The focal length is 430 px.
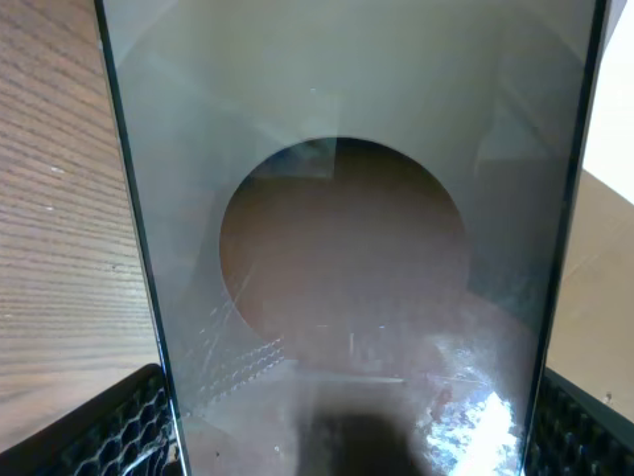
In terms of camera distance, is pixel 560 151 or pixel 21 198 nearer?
pixel 560 151

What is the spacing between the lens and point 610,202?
75.4 cm

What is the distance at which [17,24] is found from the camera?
11.8 cm

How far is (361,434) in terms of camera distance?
91 mm

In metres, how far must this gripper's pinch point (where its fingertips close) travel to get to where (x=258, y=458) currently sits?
0.025

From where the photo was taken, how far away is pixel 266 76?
71mm

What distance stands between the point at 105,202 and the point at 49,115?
0.047 m

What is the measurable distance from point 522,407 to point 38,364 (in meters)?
0.235

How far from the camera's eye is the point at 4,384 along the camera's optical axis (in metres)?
0.222

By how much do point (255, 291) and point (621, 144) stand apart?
74.6 centimetres

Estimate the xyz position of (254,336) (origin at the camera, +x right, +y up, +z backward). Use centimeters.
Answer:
(-1.2, -2.0, -8.6)

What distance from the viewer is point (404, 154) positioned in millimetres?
72

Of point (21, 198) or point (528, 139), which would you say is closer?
point (528, 139)

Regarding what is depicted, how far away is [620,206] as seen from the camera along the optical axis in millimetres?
746

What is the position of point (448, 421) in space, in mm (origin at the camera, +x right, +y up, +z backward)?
(28, -38, -88)

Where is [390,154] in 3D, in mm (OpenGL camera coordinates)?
(13, 14, -72)

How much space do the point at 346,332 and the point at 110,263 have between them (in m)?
0.163

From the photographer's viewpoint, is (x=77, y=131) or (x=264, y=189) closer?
(x=264, y=189)

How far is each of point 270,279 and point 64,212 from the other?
12.7 centimetres

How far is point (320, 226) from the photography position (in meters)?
0.078

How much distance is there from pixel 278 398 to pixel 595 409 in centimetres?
6.0

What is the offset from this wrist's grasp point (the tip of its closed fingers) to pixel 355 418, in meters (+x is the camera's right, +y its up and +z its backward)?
(0.002, -0.004, 0.005)

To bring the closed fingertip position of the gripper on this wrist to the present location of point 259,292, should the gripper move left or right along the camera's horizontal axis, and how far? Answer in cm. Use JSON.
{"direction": "left", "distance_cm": 1.7}

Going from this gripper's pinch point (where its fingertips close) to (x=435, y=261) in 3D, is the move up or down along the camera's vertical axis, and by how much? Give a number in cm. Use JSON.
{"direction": "up", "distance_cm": 3.0}

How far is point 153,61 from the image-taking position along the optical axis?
72 mm
